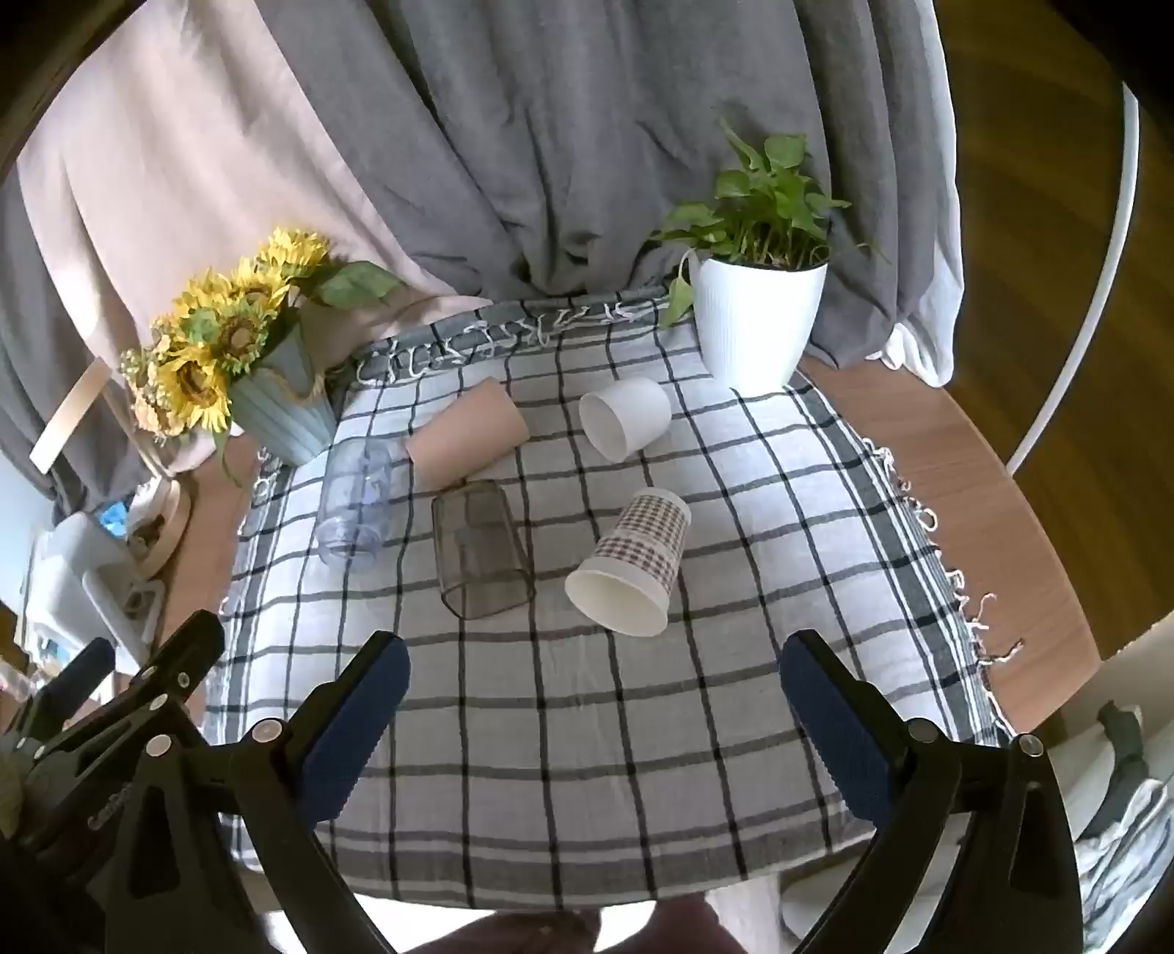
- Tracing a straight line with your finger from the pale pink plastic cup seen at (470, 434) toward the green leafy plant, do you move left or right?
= right
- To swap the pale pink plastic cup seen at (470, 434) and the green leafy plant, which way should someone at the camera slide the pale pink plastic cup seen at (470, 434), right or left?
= right
